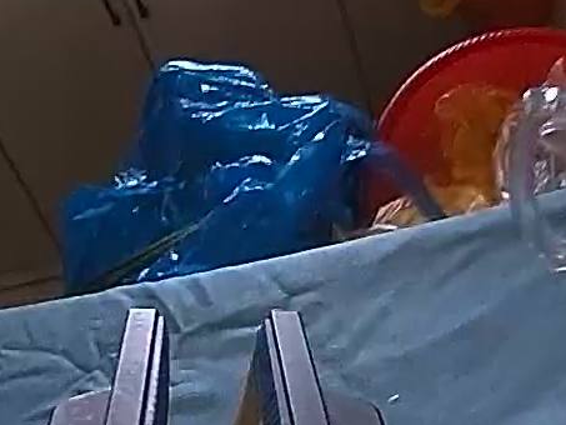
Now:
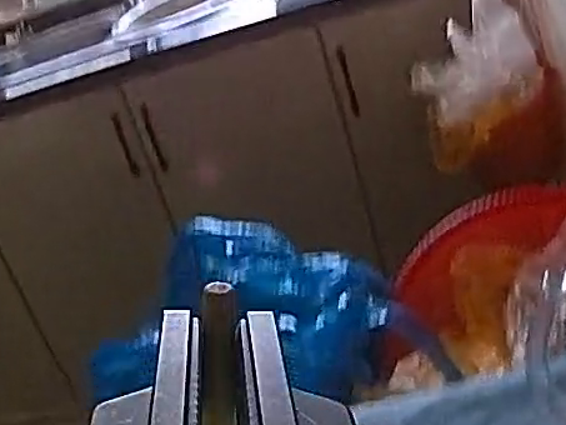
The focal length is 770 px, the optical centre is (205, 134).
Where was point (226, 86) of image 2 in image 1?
out of view
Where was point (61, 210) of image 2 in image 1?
[41, 63]
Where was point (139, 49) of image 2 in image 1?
out of view
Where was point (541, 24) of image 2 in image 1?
out of view
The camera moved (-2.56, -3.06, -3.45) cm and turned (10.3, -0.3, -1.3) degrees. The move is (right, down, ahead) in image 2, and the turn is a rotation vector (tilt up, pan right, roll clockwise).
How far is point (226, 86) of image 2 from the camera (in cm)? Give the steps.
Same point in image 1: out of view, so can't triangulate
Depth ~ 137.3 cm
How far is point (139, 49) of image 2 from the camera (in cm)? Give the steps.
Same point in image 1: out of view, so can't triangulate
Depth ~ 139.7 cm
